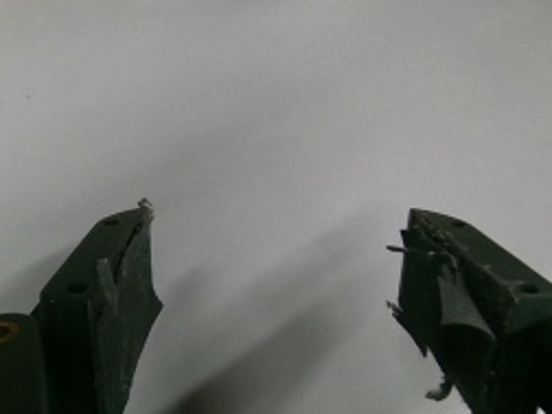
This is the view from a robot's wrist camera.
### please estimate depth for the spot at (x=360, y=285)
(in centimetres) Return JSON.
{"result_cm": 13.3}

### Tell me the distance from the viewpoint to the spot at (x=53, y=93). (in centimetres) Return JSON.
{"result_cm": 13.4}

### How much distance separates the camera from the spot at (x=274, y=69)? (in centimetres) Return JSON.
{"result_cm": 16.1}

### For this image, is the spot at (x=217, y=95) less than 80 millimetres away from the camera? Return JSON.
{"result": false}

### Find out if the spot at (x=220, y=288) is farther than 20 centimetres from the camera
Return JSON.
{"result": false}

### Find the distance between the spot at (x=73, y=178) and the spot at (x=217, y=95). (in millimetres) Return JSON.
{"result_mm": 52}

